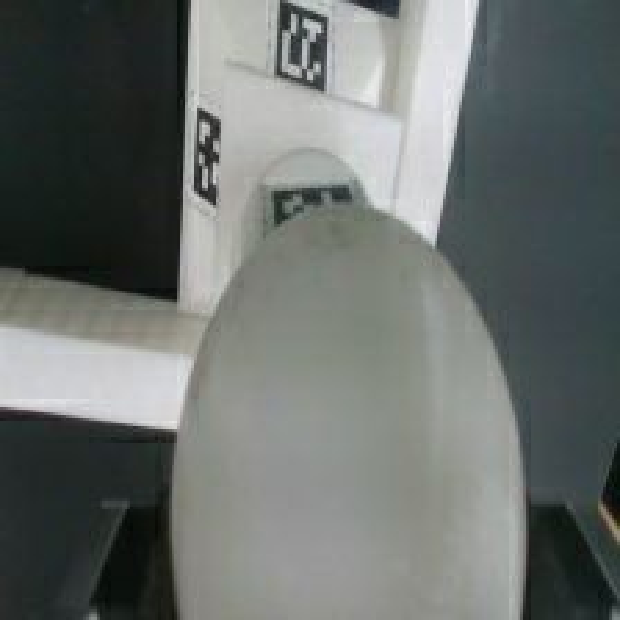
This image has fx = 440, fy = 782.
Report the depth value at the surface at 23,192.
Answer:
Somewhere near 18 centimetres.
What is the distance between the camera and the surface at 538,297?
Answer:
Depth: 24 centimetres.
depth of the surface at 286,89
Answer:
That's 13 centimetres.
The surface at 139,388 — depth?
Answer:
Maybe 18 centimetres.
